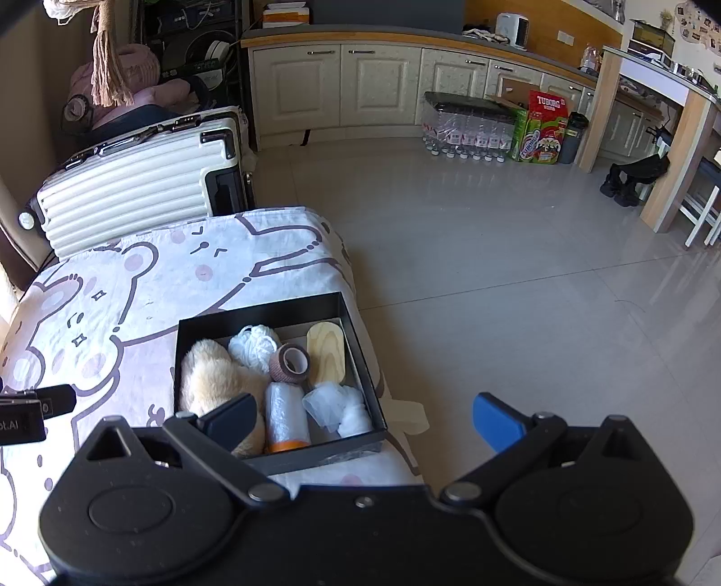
Q1. Does the beige plush toy lie closer to the camera than the white ribbed suitcase located at (176, 169), or farther from it?
A1. Closer.

Q2. To get to the plastic-wrapped roll located at (286, 420), which way along the depth axis does the white ribbed suitcase located at (176, 169) move, closer to the camera or farther from it?
A2. Closer.

Q3. In the wrist camera image, does the black box located at (294, 314) need to be moved right or left to be at the white ribbed suitcase located at (176, 169)?
A3. Left.

